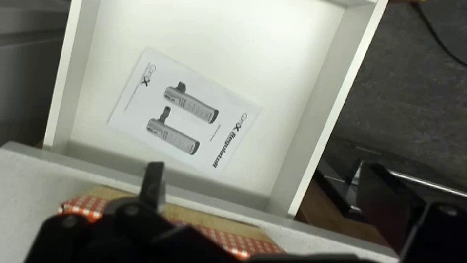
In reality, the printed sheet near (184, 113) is 15 centimetres wide.
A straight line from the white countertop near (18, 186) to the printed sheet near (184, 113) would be 27 centimetres long.
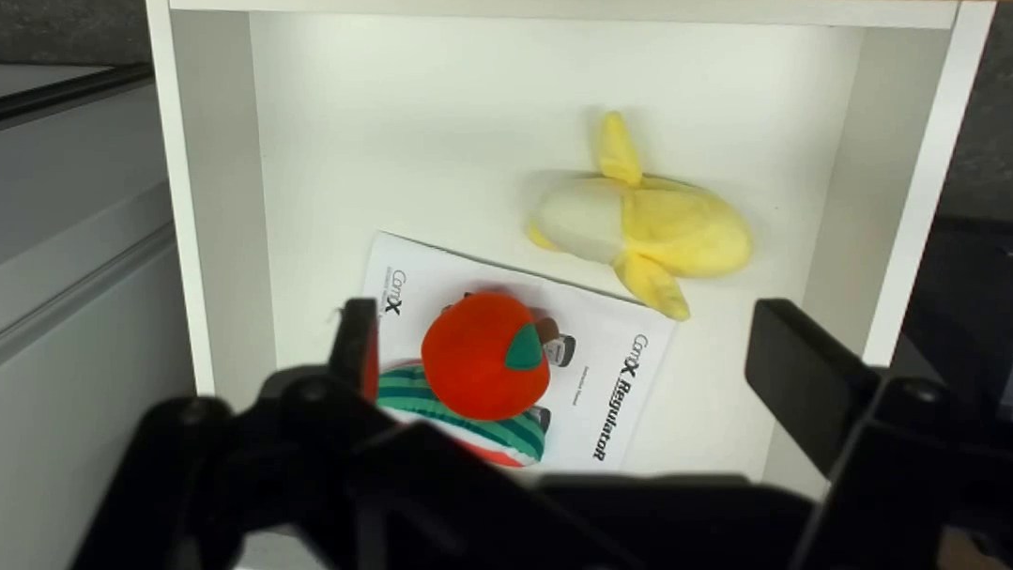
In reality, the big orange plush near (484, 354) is 8 centimetres wide.
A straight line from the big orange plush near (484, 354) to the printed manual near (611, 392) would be 13 centimetres long.
